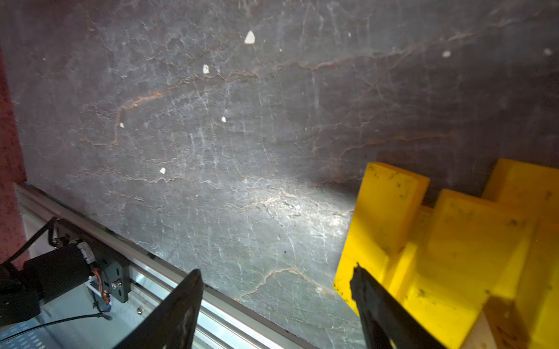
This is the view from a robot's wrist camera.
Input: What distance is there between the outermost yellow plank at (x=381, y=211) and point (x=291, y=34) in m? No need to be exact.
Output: It comes to 0.12 m.
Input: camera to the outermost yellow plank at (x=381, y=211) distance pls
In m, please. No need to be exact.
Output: Maybe 0.11 m.
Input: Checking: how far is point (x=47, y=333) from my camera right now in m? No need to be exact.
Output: About 0.50 m from the camera.
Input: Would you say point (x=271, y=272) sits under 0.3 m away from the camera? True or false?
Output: true
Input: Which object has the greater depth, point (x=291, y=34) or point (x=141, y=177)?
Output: Point (x=141, y=177) lies farther out.
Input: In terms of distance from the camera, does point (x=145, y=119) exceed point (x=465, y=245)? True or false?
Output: true
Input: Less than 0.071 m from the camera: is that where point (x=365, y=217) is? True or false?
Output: false
